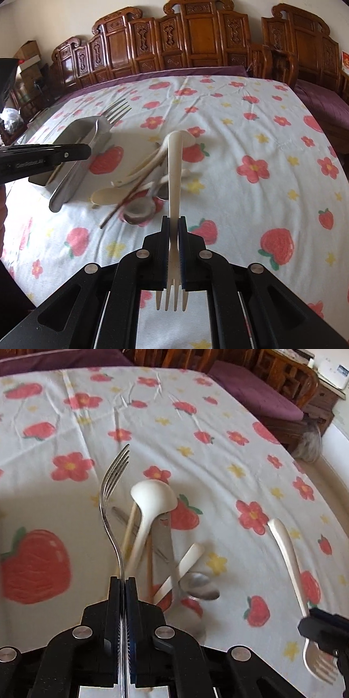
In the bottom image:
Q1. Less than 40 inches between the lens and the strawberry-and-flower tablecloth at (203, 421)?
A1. Yep

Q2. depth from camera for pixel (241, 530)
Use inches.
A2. 11.8 inches

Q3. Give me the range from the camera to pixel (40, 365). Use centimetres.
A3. 67.5 centimetres

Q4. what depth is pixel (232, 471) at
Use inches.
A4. 14.3 inches

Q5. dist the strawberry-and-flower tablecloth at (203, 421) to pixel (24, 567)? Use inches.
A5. 15.2 inches

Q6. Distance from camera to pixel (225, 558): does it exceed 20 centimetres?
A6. Yep

